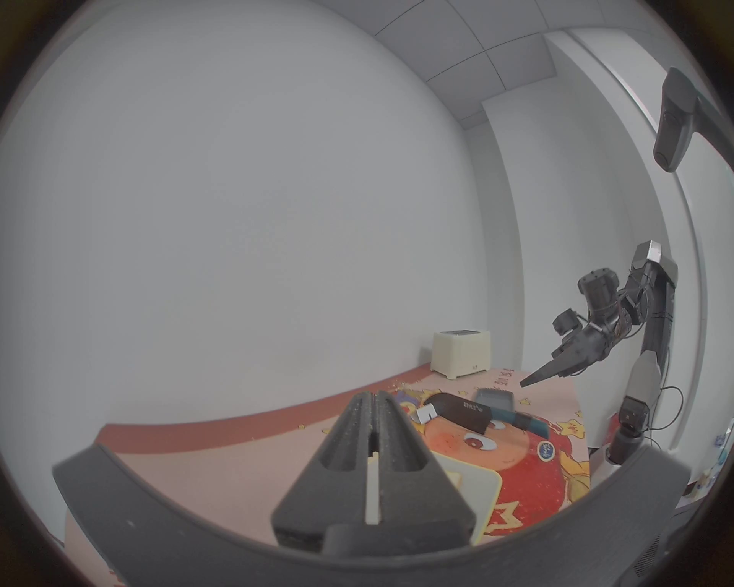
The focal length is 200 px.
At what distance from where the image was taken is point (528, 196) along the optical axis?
3.475ft

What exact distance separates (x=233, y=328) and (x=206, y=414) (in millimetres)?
200

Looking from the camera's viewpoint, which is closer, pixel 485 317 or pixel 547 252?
pixel 547 252

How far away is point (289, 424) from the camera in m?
0.362

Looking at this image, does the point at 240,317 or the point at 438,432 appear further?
the point at 240,317

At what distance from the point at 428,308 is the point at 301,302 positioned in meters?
0.566

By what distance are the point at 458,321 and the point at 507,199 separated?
3.612ft

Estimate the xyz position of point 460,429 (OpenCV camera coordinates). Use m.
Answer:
(0.196, 0.285, 0.339)

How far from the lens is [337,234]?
1.836 feet

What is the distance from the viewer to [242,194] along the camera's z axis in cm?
39.2

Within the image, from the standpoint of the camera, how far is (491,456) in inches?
9.65

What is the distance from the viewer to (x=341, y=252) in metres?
0.566

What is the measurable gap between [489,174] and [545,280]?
99.8 cm

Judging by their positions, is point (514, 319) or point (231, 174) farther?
point (514, 319)

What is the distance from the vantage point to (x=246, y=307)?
1.302 ft

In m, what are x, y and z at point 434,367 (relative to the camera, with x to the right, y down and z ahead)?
(0.263, 0.289, 0.721)

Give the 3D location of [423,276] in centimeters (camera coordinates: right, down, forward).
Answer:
(24.2, -6.4, 82.6)

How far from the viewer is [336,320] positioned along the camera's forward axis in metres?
0.546

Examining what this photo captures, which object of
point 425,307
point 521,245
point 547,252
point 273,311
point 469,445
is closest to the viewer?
point 469,445

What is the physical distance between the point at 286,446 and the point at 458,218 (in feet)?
4.249

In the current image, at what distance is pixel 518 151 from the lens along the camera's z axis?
1053 millimetres

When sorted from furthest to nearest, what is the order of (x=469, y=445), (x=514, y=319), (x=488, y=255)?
(x=488, y=255) → (x=514, y=319) → (x=469, y=445)

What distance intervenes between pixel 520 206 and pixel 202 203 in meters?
1.670
